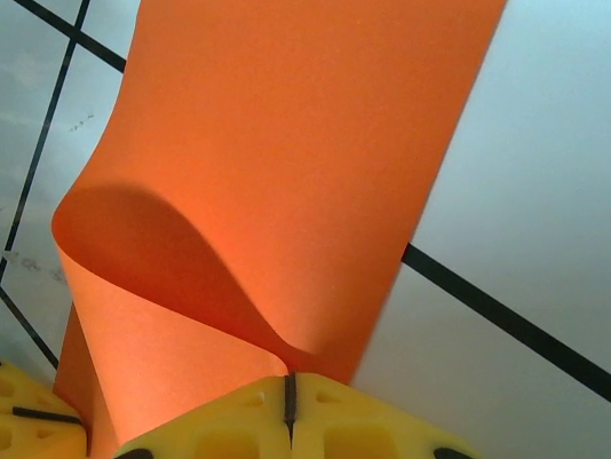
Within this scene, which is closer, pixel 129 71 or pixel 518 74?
pixel 518 74

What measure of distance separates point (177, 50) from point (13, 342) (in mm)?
129

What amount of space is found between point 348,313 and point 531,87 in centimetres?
5.4

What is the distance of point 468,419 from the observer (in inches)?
3.43

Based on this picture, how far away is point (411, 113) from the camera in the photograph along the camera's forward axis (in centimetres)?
8.7

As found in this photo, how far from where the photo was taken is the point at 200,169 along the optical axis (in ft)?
0.350

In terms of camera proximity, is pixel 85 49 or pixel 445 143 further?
pixel 85 49

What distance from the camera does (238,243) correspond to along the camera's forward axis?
0.337 ft

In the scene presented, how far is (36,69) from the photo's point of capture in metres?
0.152

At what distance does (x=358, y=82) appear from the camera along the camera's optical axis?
0.293ft

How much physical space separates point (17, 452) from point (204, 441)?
0.082m

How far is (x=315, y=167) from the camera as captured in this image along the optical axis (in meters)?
0.093

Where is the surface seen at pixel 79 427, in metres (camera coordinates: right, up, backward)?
(-0.072, -0.063, -0.138)

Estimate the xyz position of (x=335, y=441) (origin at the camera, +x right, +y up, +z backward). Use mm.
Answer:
(5, -34, -71)

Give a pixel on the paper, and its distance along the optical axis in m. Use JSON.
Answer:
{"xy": [304, 139], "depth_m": 0.094}

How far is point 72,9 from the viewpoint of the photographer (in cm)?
14.1

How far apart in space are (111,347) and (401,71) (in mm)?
96

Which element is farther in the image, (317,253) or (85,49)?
(85,49)
